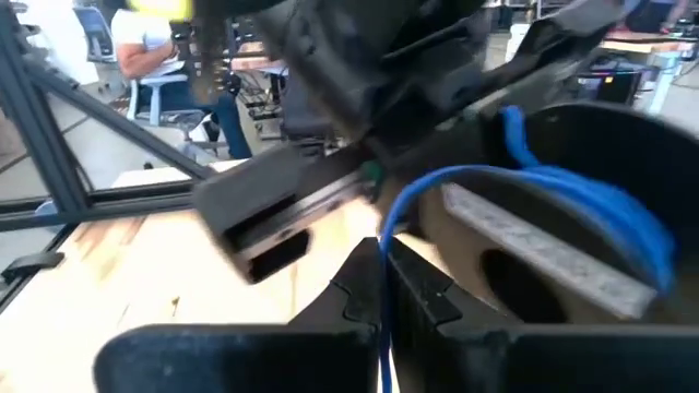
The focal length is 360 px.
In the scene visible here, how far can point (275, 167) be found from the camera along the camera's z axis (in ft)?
0.333

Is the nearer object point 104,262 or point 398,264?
point 398,264

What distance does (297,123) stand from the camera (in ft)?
1.695

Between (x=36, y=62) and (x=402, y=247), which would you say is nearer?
(x=402, y=247)

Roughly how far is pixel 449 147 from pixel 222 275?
37.0 cm

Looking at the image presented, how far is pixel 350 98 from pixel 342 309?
80 mm

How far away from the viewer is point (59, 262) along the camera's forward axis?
1.467ft

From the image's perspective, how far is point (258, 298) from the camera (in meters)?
0.382

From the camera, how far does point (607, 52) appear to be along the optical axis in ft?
9.276

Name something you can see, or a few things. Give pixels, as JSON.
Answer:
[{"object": "blue wire", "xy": [384, 328]}, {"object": "spool", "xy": [546, 207]}]

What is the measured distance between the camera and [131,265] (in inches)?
17.25

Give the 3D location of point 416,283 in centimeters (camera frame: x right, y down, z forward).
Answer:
(1.5, 1.9, 7.5)

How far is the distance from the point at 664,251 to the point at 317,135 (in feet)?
1.595

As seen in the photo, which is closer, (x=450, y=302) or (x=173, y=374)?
(x=173, y=374)

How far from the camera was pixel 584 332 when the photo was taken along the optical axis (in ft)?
0.114

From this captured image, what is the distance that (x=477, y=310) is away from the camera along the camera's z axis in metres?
0.064

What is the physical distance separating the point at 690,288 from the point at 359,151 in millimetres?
93

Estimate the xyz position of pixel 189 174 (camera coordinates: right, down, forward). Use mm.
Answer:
(-244, -33, 545)
